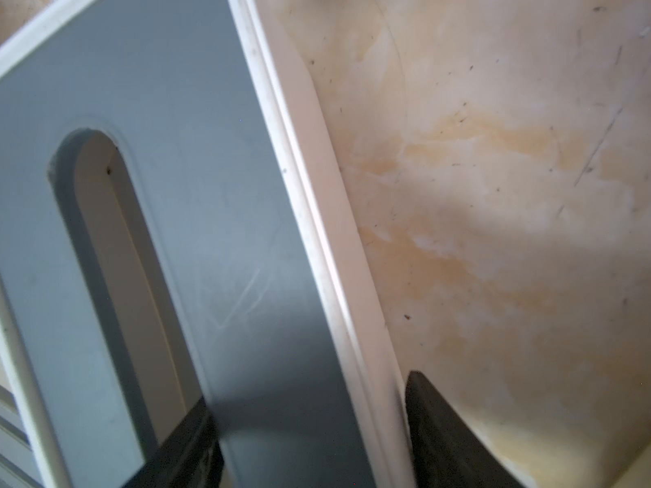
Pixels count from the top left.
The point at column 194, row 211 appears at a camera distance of seven centimetres.
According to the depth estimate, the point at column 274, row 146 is six centimetres from the camera.
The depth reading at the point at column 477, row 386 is twelve centimetres.
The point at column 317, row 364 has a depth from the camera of seven centimetres.
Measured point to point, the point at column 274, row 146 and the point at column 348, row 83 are seven centimetres apart.
